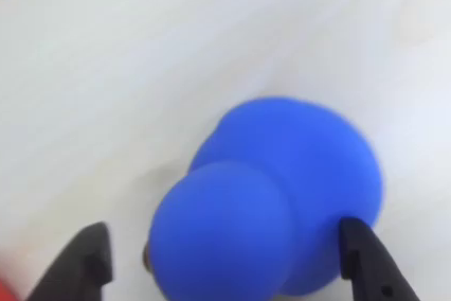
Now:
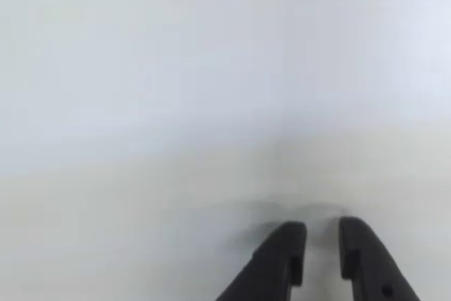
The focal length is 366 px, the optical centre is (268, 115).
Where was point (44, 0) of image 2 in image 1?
out of view
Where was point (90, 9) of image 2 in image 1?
out of view
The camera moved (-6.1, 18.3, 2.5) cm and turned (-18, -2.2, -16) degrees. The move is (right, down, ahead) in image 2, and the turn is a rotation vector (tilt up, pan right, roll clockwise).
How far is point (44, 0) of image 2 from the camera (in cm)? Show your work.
In image 1: out of view, so can't triangulate
Depth by eye ≈ 13.6 cm
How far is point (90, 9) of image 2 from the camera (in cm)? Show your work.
In image 1: out of view, so can't triangulate
Depth by eye ≈ 13.4 cm
